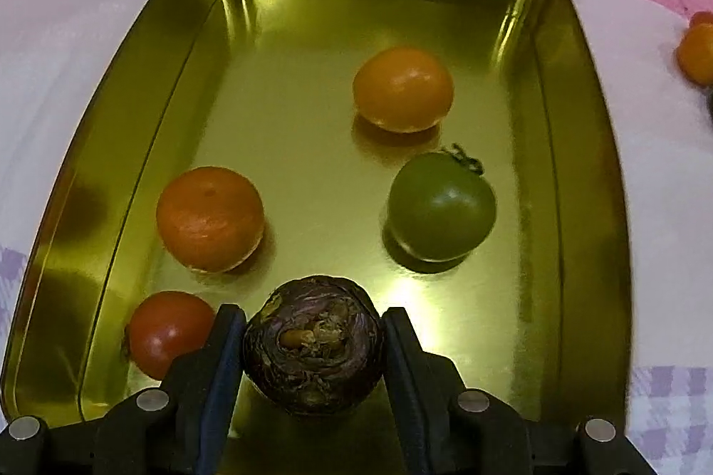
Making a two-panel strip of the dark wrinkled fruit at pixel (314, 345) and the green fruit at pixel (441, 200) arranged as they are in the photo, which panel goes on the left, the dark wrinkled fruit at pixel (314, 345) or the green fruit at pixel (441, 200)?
the dark wrinkled fruit

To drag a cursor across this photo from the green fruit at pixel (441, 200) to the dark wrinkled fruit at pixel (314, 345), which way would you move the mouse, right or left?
left

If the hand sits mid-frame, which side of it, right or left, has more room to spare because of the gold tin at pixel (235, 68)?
right

